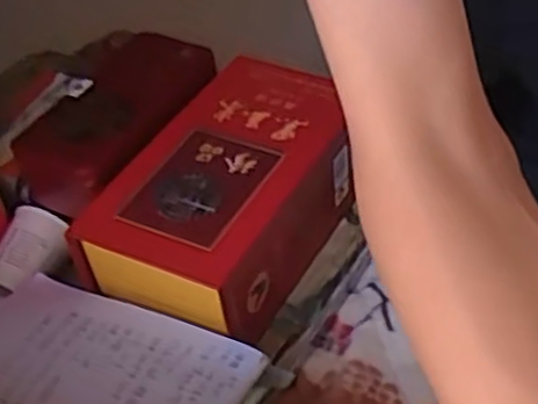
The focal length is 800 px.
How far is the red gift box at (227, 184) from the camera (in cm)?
82.0
